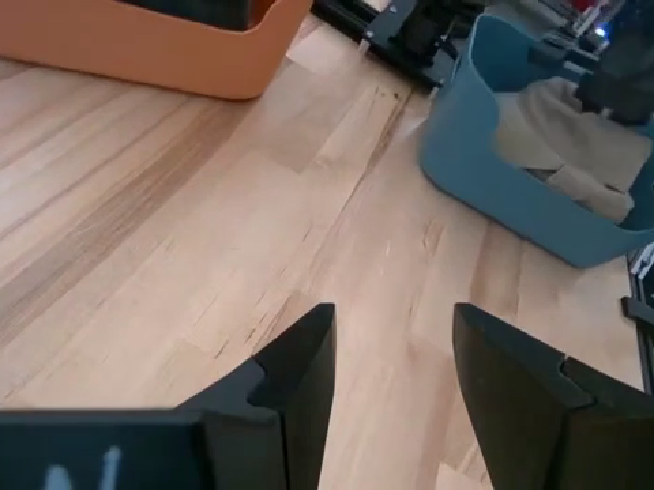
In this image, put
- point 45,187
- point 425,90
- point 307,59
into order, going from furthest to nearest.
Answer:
point 425,90 > point 307,59 > point 45,187

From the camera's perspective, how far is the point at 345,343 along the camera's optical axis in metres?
0.310

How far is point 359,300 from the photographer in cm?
33.6

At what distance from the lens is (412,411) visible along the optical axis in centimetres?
29.9

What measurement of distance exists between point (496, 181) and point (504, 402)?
35.7 cm

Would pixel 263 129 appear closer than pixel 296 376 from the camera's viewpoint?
No

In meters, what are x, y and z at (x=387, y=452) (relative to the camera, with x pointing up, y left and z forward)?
(-0.132, -0.039, 0.276)

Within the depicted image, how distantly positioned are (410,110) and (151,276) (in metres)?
0.364

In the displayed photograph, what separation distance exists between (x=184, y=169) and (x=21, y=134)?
10.5cm

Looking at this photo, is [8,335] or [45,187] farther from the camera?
[45,187]

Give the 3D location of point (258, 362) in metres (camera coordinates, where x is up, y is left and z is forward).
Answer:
(-0.020, 0.011, 0.075)

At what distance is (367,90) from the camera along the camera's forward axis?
1.671 feet

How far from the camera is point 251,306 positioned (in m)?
0.300

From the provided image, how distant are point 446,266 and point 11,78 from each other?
0.369m

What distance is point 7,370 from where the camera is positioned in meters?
0.231

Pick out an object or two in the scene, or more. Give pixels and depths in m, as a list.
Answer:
- beige hat [571,143]: 0.394 m

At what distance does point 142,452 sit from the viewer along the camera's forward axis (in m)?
0.036

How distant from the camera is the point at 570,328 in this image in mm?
408
